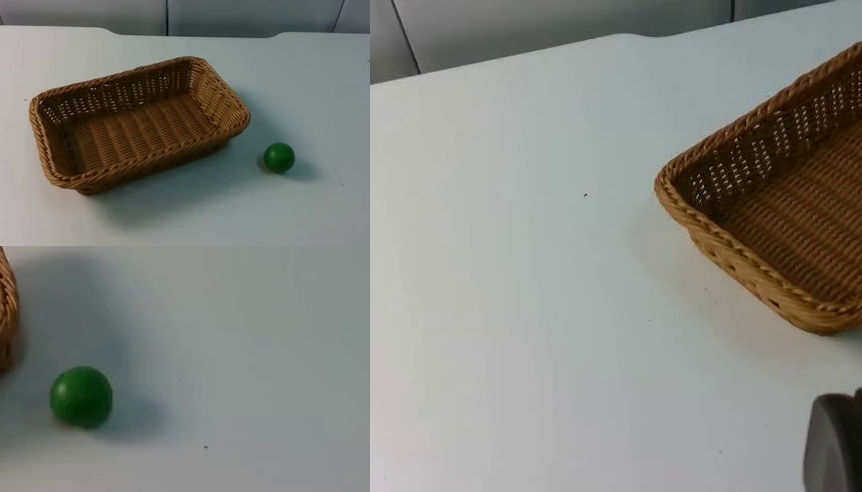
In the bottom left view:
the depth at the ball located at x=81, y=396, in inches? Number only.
18.0
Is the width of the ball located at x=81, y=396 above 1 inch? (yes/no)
Yes.
